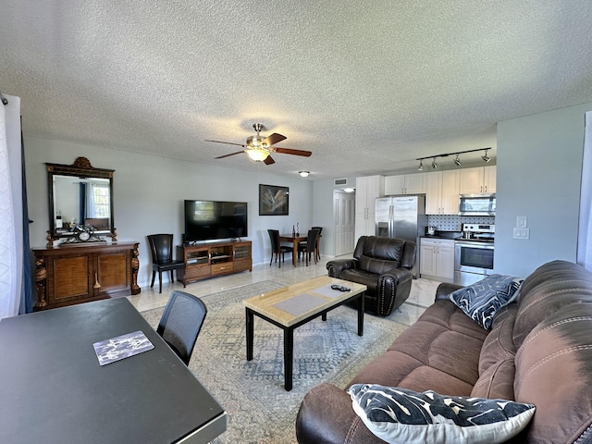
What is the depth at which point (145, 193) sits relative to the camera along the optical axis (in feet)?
14.6

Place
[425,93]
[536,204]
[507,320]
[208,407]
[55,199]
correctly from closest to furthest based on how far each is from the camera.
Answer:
1. [208,407]
2. [507,320]
3. [425,93]
4. [536,204]
5. [55,199]

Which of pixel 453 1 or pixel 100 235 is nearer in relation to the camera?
pixel 453 1

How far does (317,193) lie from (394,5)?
6.45 meters

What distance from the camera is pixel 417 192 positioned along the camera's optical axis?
5.38 meters

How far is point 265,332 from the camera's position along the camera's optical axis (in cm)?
272

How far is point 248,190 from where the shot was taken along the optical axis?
6066 mm

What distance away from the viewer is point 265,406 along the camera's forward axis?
1691mm

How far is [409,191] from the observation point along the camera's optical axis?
5.52 m

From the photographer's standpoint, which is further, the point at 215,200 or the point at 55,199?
the point at 215,200

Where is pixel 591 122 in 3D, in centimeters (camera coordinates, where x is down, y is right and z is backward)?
(-87, 259, -215)

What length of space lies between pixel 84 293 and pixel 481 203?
6.73 meters

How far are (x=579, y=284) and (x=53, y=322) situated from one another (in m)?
2.72

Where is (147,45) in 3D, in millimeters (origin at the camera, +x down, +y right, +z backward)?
(-1134, -956, -1578)

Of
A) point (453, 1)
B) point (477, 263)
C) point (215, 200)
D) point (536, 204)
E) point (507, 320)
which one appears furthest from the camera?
point (215, 200)

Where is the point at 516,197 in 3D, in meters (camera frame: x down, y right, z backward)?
(-0.27, 2.41, -2.68)

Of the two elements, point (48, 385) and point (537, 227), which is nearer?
point (48, 385)

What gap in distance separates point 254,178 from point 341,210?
9.72ft

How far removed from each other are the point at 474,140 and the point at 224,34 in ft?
11.8

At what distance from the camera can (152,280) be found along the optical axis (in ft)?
14.2

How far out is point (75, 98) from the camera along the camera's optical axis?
2.29 m

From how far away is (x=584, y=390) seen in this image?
56 cm

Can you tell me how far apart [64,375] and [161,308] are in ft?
8.97
